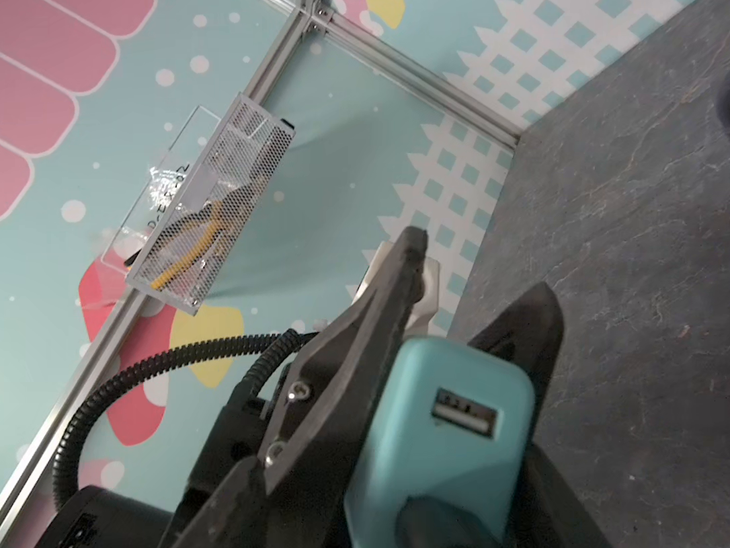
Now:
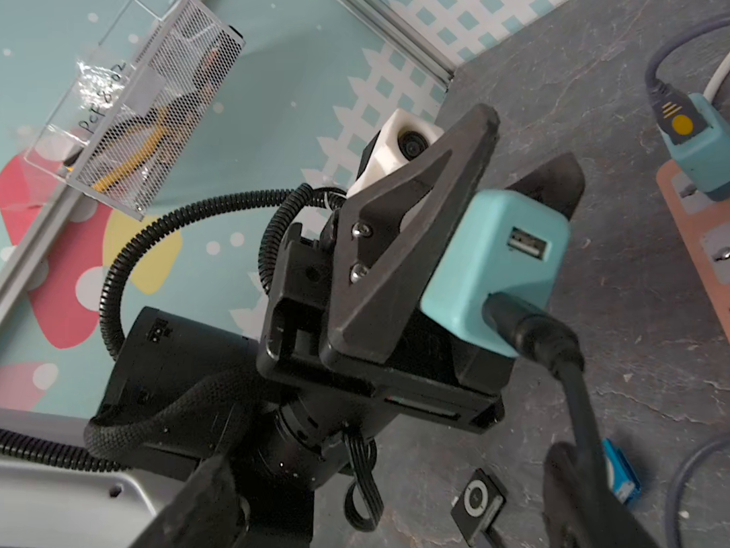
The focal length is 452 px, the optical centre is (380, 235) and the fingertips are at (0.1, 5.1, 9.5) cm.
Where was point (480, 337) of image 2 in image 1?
out of view
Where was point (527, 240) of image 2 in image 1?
[467, 407]
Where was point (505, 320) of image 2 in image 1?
out of view
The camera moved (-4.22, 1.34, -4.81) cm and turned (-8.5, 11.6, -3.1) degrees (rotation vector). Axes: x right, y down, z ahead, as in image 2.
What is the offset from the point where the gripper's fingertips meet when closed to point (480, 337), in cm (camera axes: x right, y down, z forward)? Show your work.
In image 1: out of view, so can't triangulate
Depth by eye ≈ 12.2 cm
Right of the camera ≈ 2.7 cm
Down from the camera ≈ 2.6 cm
Offset = (right, down, depth) − fingertips = (2.7, 2.6, 12.2) − (0.1, 5.1, 9.5) = (2.6, -2.5, 2.7) cm
Between the fingers? no
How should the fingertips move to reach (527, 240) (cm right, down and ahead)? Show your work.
In image 1: (467, 407)
Lens distortion: small
Corrected for the turn = (467, 407) rotated by (8.5, -11.6, 3.1) degrees = (366, 333)
Disparity in x = 366 − 527 = -161 px
Pixels from centre = 366 − 380 = -14 px
Depth = (focal length × move right − pixels from centre × move ahead) / disparity = (452 × (-4.22) − (-14) × (-4.81)) / (-161) = (-1907.44 − 67.34) / (-161) = -1974.78 / (-161) = 12.3 cm
Right of the camera = (x − centre x) × depth / focal length = (527 − 380) × 12.3 / 452 = 4.0 cm
Down from the camera = (y − centre y) × depth / focal length = (240 − 235) × 12.3 / 452 = 0.1 cm
Offset = (right, down, depth) − fingertips = (4.0, 0.1, 12.3) − (0.1, 5.1, 9.5) = (3.9, -5.0, 2.8) cm
Between the fingers? no
